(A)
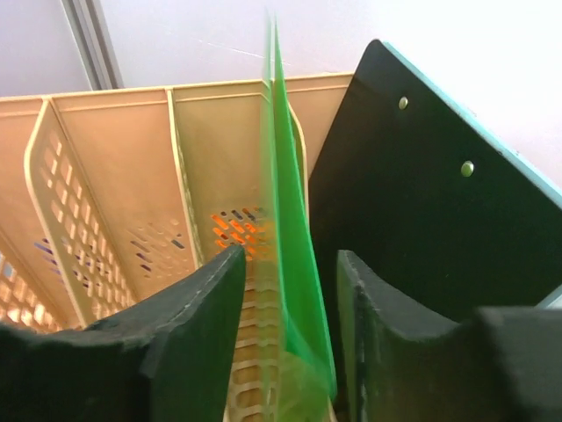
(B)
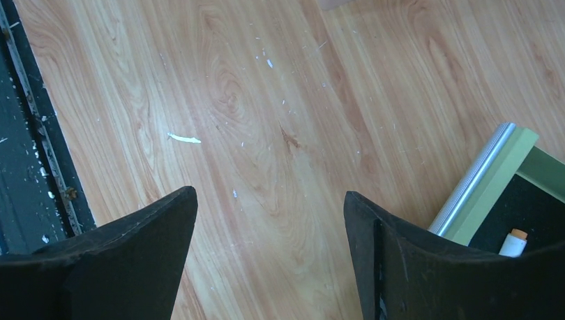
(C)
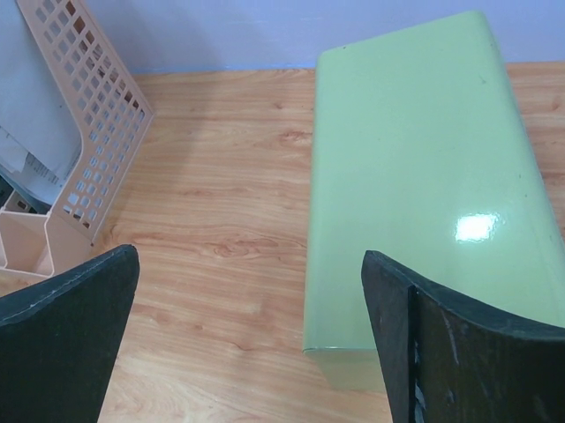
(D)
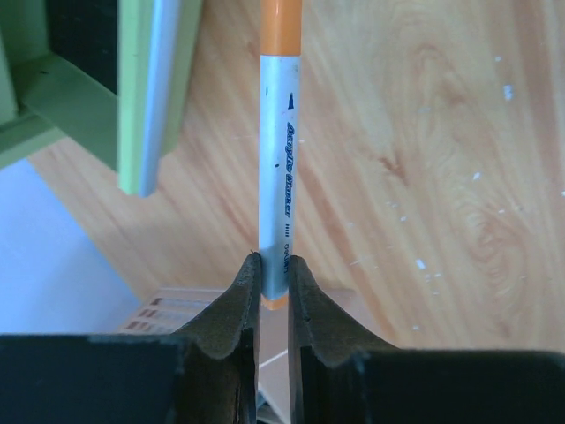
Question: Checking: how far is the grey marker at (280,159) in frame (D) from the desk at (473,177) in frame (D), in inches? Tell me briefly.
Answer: approx 5.3 in

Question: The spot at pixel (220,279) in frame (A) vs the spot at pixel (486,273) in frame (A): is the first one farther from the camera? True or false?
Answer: False.

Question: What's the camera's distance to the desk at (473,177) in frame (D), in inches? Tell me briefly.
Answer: 8.1 in.

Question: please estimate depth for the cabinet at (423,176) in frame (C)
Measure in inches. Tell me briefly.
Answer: 10.2 in or so.

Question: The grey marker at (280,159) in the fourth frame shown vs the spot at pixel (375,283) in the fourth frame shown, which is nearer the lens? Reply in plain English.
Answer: Looks like the grey marker at (280,159) in the fourth frame shown.

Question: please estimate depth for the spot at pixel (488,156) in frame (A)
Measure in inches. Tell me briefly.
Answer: 7.1 in.

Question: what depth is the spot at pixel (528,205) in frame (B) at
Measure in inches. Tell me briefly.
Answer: Close to 9.8 in.

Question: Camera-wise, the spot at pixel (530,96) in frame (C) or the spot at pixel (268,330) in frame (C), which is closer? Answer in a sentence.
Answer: The spot at pixel (268,330) in frame (C) is closer.

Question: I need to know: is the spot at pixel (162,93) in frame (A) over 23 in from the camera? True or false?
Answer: False.

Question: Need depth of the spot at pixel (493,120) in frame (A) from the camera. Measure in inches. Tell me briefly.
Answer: About 13.7 in.

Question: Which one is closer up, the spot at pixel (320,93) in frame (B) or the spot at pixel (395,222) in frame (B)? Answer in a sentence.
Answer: That's the spot at pixel (395,222) in frame (B).

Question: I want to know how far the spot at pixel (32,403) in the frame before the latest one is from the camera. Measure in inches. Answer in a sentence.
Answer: It's about 3.2 in away.

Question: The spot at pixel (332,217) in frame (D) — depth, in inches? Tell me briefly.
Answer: Around 11.0 in.

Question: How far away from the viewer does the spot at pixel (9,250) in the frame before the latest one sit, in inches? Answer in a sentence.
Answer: The depth is 18.9 in.

